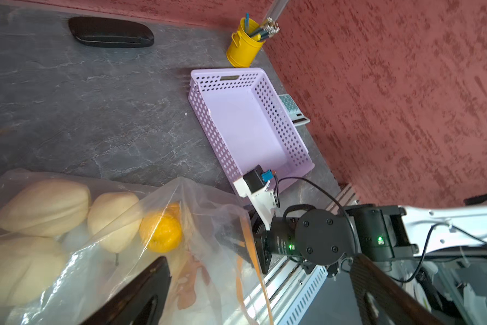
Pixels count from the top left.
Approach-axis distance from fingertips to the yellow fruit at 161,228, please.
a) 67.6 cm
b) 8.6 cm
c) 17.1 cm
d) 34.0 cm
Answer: c)
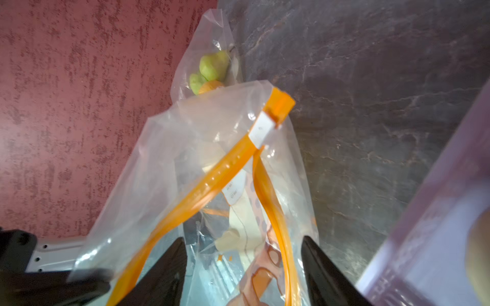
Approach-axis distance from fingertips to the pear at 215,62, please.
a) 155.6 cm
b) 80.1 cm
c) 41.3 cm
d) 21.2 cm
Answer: c)
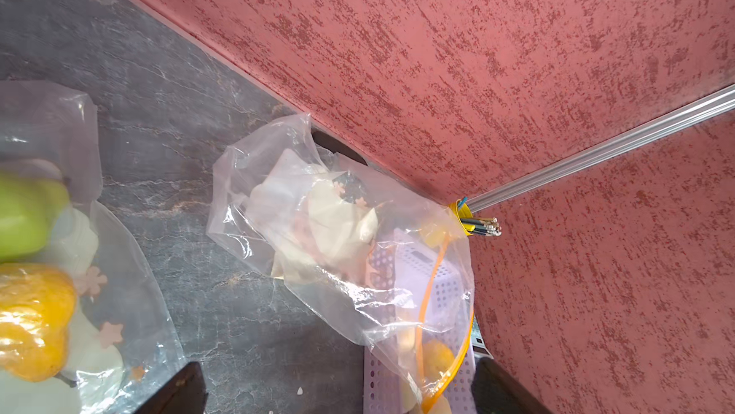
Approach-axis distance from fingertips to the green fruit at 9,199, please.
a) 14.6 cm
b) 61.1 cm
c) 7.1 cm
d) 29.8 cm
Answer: a)
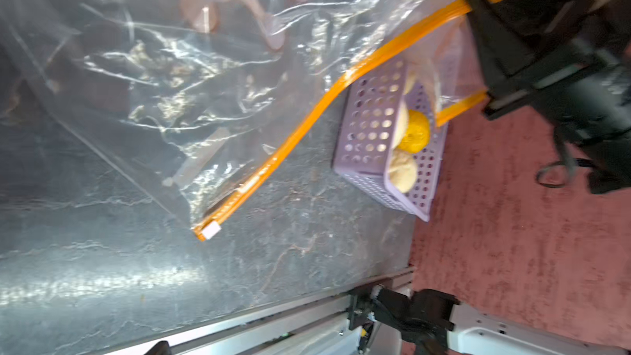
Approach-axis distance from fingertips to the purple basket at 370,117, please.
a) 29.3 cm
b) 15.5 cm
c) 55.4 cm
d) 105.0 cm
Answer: a)
